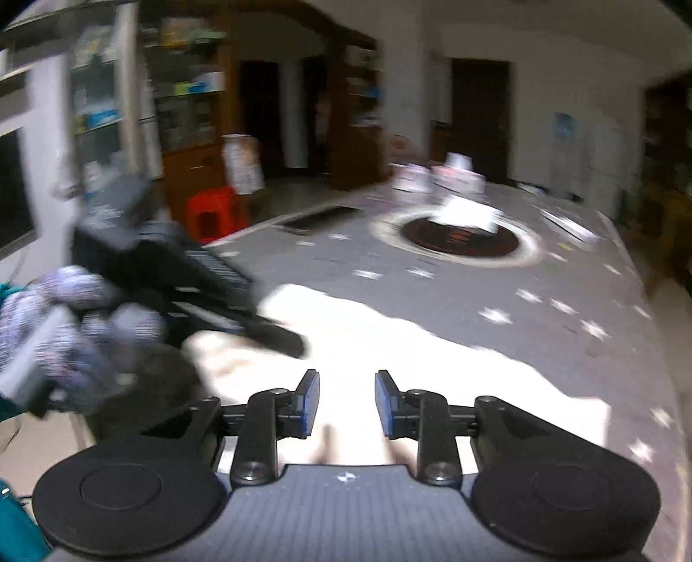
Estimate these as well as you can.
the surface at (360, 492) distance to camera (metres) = 0.05
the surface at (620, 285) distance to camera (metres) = 0.36
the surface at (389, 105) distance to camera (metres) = 3.79
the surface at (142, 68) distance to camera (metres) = 1.21
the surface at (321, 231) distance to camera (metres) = 0.55
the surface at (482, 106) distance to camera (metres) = 3.84
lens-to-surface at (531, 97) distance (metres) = 3.36
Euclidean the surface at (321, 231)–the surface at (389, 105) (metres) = 4.15
